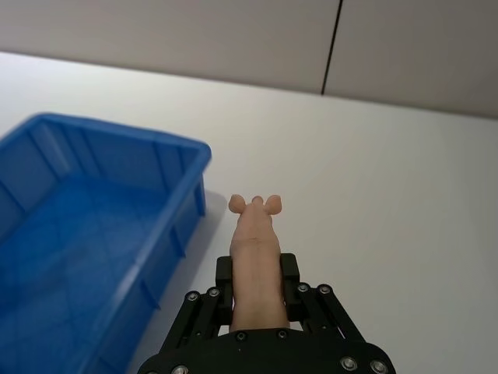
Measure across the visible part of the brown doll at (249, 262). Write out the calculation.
Physical span ≈ 2.4 cm
Opposite edges: (232, 262), (278, 262)
Span in pixels = 278 − 232 = 46 px
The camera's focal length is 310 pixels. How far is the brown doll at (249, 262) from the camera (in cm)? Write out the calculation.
Depth = focal length × physical span ÷ span in pixels = 310 × 2.4 ÷ 46 = 16.2 cm
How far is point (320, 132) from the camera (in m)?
0.399
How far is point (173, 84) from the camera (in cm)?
48.0
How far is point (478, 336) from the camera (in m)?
0.229
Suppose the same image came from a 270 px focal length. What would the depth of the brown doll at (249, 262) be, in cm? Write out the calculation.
Depth = focal length × physical span ÷ span in pixels = 270 × 2.4 ÷ 46 = 14.1 cm
